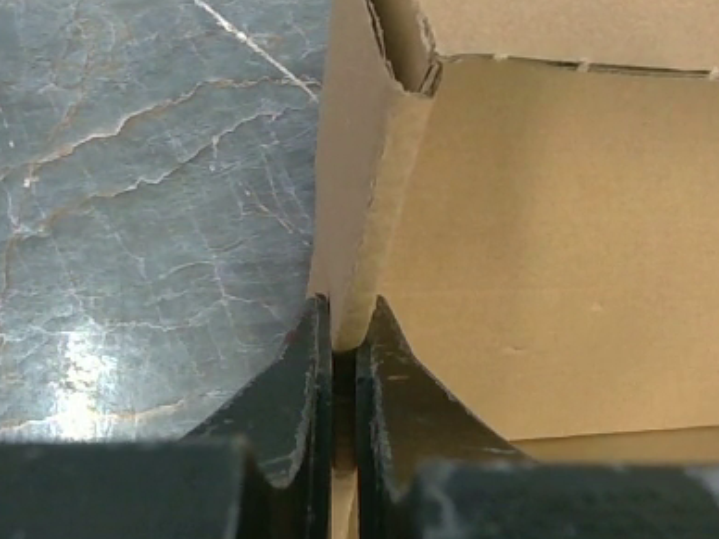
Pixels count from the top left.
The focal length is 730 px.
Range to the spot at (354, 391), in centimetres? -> 10 centimetres
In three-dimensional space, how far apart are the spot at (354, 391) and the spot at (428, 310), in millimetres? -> 106 millimetres
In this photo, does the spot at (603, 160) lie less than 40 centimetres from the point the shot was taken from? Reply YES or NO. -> YES
